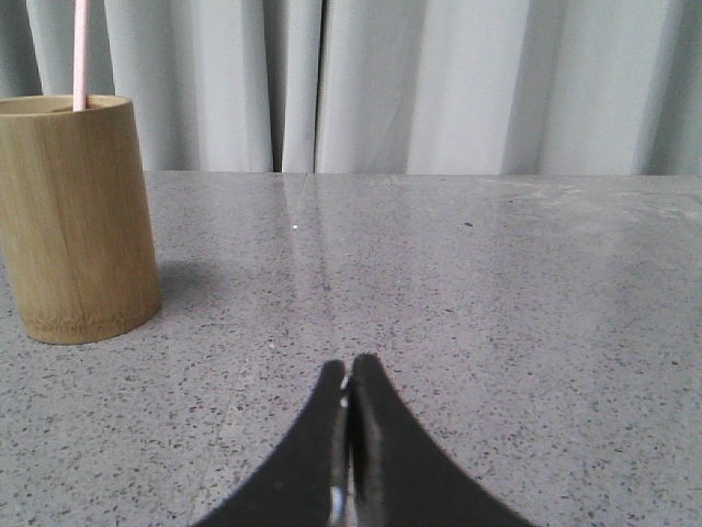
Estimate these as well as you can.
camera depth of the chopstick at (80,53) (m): 0.322
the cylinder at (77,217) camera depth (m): 0.280
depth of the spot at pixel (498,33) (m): 0.616
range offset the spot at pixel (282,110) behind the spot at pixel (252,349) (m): 0.366
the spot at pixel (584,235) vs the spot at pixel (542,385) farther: spot at pixel (584,235)
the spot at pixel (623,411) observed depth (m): 0.257
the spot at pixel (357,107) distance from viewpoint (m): 0.656
